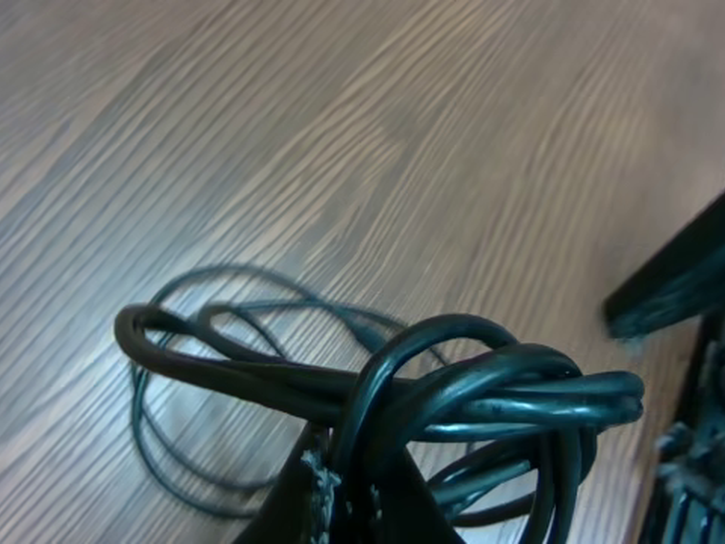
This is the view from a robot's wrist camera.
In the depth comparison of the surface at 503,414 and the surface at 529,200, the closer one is the surface at 503,414.
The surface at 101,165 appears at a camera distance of 32.6 centimetres.
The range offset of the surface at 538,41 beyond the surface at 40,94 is 16.4 centimetres.
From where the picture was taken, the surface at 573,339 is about 38.2 centimetres away.
